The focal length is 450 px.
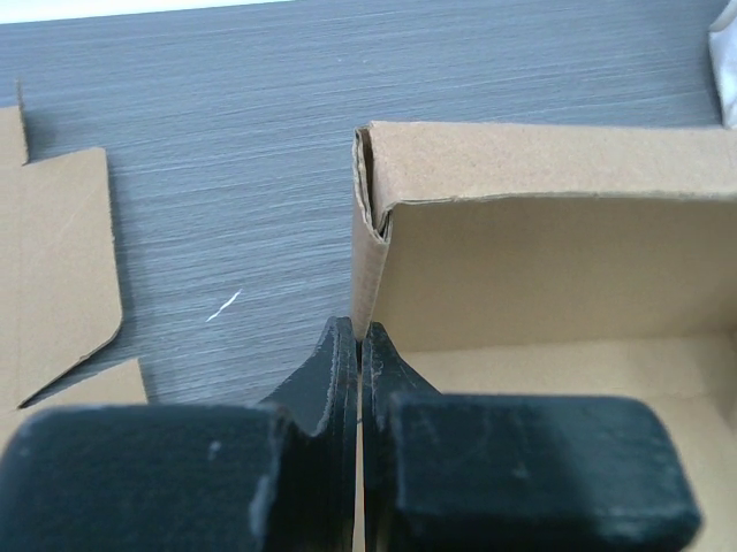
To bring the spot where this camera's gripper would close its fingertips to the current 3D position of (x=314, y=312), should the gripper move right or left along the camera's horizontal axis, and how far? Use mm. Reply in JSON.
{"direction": "left", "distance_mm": 26}

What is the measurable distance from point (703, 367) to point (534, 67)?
0.899 ft

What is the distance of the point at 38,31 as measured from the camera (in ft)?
1.289

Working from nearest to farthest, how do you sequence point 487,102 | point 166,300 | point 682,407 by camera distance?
point 682,407 < point 166,300 < point 487,102

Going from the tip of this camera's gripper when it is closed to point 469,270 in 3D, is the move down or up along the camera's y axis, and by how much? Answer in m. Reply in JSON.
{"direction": "up", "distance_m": 0.021}

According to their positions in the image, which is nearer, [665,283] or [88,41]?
[665,283]

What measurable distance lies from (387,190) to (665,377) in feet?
0.618

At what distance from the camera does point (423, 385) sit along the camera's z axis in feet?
0.303

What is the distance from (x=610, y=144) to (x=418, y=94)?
266 millimetres

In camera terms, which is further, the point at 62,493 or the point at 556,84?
the point at 556,84

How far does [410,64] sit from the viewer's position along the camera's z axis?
1.231 ft

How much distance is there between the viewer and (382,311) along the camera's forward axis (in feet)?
0.575

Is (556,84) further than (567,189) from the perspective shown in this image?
Yes

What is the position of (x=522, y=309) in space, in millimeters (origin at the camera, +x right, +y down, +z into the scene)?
(62, 13, 184)

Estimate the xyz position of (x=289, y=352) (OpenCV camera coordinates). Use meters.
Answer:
(-0.041, 0.038, 0.233)

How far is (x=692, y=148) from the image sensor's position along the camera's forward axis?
114 mm

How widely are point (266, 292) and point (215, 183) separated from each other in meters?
0.094

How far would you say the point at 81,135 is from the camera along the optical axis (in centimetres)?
32.1

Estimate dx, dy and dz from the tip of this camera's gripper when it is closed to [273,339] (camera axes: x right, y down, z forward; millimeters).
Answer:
(-47, 14, 88)

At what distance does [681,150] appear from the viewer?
4.47 inches

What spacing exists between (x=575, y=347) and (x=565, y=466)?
0.665 feet

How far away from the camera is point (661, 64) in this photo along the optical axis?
384 millimetres

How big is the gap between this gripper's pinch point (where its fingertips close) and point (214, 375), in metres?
0.111

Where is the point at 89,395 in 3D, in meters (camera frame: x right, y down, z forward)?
(-0.130, 0.054, 0.208)

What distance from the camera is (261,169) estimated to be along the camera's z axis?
1.000 feet

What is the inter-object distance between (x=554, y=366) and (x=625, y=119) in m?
0.236

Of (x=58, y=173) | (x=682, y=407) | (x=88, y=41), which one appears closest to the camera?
(x=682, y=407)
